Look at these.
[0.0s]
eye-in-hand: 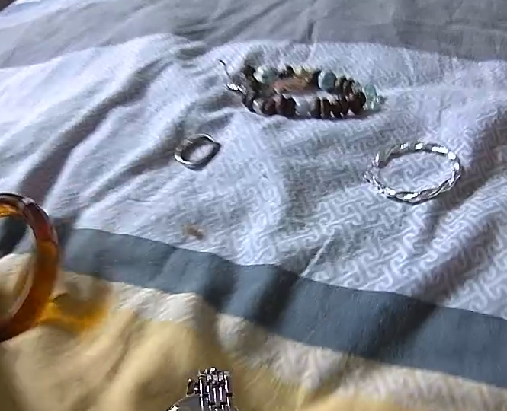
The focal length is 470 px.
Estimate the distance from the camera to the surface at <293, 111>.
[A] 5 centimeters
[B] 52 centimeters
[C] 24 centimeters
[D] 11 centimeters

[C] 24 centimeters

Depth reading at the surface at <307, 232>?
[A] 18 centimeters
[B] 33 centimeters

[A] 18 centimeters

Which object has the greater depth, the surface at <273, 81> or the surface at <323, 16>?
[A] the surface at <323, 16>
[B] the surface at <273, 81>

[A] the surface at <323, 16>

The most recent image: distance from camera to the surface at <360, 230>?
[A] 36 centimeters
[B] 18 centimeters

[B] 18 centimeters

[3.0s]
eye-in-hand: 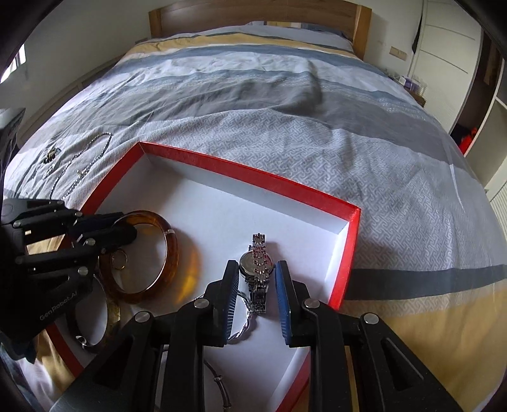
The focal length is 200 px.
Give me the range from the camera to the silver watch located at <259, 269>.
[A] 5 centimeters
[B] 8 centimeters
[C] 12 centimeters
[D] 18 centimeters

[C] 12 centimeters

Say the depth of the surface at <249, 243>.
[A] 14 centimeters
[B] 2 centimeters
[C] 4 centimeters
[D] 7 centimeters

[A] 14 centimeters

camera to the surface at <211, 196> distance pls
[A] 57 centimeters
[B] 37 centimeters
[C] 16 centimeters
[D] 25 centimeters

[C] 16 centimeters

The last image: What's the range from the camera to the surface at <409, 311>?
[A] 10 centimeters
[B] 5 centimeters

[A] 10 centimeters

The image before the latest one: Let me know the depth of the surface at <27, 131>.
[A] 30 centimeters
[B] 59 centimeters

[A] 30 centimeters

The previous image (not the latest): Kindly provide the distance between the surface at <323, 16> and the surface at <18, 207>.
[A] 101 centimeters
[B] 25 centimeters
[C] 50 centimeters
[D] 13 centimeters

[B] 25 centimeters

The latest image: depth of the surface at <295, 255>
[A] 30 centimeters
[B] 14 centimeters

[B] 14 centimeters

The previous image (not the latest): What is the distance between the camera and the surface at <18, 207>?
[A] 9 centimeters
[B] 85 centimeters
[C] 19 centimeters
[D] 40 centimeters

[C] 19 centimeters

